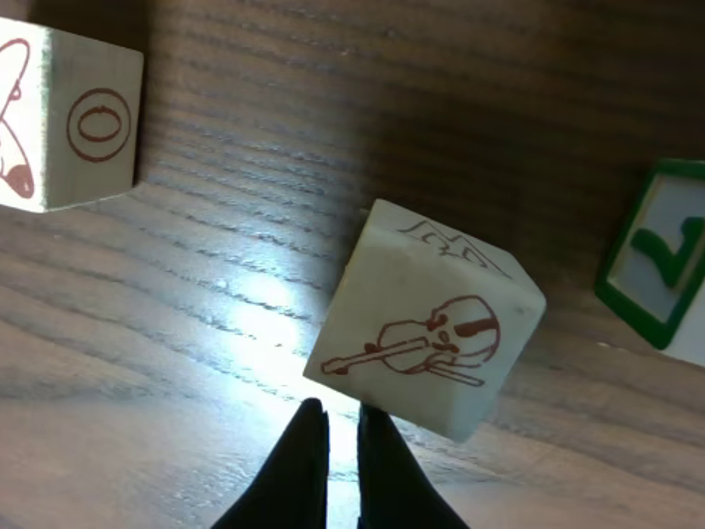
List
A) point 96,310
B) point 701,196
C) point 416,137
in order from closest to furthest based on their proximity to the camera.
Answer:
1. point 701,196
2. point 416,137
3. point 96,310

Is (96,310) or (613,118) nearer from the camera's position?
(613,118)

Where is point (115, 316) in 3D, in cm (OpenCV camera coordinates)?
(-6.0, 1.3, 11.7)

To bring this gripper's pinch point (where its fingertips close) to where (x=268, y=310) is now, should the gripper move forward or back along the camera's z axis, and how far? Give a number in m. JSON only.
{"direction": "forward", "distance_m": 0.018}

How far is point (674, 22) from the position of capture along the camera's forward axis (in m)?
0.087

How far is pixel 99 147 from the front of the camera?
90 millimetres

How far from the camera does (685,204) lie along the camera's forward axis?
0.261 ft

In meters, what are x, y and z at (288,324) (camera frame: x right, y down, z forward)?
(-0.015, 0.014, 0.113)

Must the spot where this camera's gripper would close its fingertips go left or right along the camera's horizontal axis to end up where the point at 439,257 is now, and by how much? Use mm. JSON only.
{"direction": "right", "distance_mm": 18}

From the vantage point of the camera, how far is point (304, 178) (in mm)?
102

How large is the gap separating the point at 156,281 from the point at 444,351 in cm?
7.2

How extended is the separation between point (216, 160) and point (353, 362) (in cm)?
5.4

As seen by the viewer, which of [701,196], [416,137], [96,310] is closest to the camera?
[701,196]

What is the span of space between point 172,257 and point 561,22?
9.5 cm

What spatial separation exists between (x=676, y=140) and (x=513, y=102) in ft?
0.103

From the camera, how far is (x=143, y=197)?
4.26 inches

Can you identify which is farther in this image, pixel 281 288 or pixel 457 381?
pixel 281 288

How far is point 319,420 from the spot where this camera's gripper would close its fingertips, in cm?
1.5

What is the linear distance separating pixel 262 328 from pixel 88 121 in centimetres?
5.7

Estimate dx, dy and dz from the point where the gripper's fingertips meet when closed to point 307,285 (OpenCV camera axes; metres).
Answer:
(-0.006, -0.030, 0.015)

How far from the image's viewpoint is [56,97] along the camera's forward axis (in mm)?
77

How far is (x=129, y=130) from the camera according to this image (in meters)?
0.099

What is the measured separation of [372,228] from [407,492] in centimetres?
3.9

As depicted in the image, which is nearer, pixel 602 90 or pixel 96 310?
pixel 602 90

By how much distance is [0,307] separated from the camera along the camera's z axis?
0.397 ft

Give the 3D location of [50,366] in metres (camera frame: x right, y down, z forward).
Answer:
(-0.081, 0.028, 0.124)

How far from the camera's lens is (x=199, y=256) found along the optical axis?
11.1cm
